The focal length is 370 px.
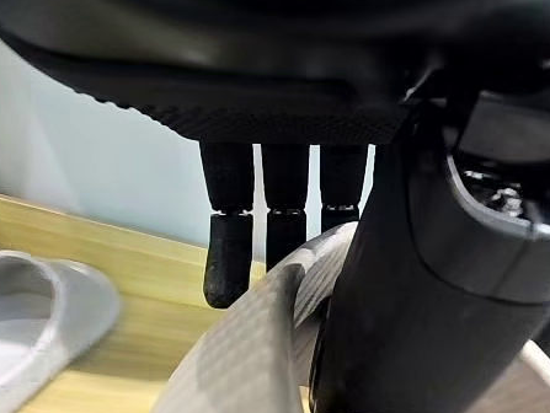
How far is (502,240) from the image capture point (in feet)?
0.160

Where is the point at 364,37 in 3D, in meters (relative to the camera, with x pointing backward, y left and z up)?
(-0.049, -0.012, 0.022)

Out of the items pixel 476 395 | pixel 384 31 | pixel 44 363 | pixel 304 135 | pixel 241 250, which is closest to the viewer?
pixel 384 31

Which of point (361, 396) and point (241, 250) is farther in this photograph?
point (241, 250)

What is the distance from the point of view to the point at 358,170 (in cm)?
13.7

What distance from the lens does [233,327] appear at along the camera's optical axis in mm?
77

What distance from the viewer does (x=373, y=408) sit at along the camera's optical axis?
0.079 metres

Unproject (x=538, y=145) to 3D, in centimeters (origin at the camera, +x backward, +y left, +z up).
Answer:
(-5.2, -3.9, 0.9)

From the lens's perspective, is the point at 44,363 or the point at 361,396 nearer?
the point at 361,396

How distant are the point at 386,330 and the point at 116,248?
427 mm

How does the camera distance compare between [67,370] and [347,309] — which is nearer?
[347,309]

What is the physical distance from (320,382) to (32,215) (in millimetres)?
439

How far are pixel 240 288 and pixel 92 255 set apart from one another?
0.353 metres

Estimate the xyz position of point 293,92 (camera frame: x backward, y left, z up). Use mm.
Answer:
(-61, -3, 18)

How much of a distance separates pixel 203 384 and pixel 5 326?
0.308 meters

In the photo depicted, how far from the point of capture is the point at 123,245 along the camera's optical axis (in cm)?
44.8

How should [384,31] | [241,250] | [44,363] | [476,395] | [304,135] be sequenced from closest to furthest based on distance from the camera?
[384,31]
[476,395]
[304,135]
[241,250]
[44,363]

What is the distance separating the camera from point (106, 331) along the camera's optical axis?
1.147 ft

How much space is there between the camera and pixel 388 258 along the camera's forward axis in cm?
6.3

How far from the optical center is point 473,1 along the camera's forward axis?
0.142 ft

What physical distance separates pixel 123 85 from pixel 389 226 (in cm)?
4.9

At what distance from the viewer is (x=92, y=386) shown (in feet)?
0.990
